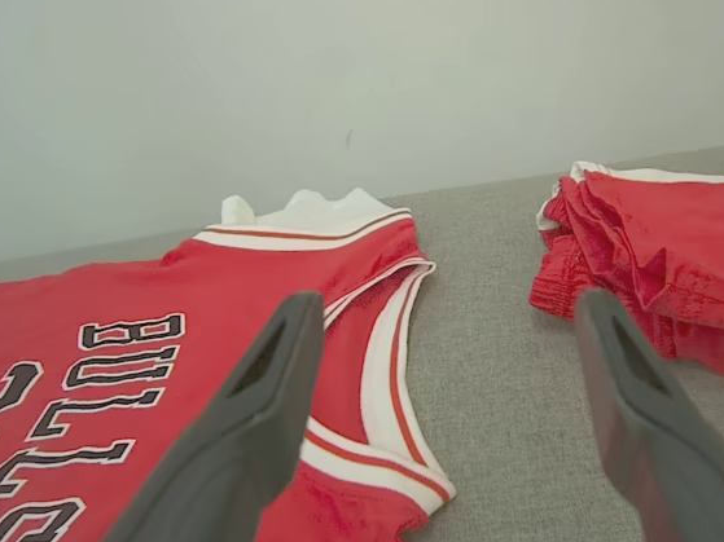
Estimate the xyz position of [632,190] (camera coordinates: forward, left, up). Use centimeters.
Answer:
(31.4, -14.1, 4.2)

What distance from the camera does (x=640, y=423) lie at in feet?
0.252

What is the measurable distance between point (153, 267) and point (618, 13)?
433 mm

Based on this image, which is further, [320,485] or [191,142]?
[191,142]

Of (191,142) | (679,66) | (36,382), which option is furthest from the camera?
(191,142)

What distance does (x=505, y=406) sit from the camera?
0.267 metres

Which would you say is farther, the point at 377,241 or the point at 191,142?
the point at 191,142

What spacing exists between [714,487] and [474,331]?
244mm

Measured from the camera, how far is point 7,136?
2.174 ft

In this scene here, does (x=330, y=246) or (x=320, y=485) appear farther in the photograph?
(x=330, y=246)

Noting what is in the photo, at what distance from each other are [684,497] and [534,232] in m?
0.323

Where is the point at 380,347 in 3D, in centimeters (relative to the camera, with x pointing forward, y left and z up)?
(31.1, -0.9, -3.7)

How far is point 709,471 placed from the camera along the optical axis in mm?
68

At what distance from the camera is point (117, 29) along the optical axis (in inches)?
23.35

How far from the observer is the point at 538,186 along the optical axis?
442mm

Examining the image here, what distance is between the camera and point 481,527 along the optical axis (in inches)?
8.98

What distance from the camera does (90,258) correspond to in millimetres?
514

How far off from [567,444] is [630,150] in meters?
0.432

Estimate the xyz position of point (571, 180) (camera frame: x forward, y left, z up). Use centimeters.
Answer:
(33.9, -11.7, 5.0)

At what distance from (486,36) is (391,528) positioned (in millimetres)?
458

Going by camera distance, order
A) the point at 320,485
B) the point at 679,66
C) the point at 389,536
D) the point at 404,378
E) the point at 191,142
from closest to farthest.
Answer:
the point at 389,536 → the point at 320,485 → the point at 404,378 → the point at 679,66 → the point at 191,142

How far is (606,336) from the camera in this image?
0.092 metres
